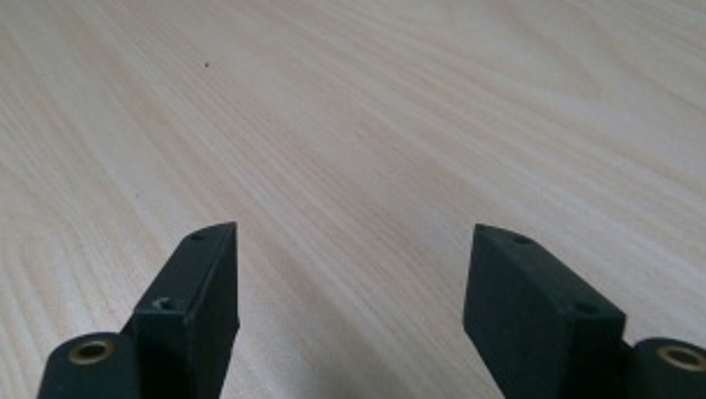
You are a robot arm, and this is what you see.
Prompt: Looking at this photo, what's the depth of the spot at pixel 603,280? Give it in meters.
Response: roughly 0.130 m

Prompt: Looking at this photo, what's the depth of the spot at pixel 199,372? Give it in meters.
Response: roughly 0.069 m

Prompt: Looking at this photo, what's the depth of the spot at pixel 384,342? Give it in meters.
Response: roughly 0.127 m

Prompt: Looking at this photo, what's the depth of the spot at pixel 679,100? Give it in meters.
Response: roughly 0.156 m

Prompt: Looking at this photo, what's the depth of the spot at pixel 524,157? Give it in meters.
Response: roughly 0.152 m

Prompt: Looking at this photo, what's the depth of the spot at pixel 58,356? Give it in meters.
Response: roughly 0.061 m

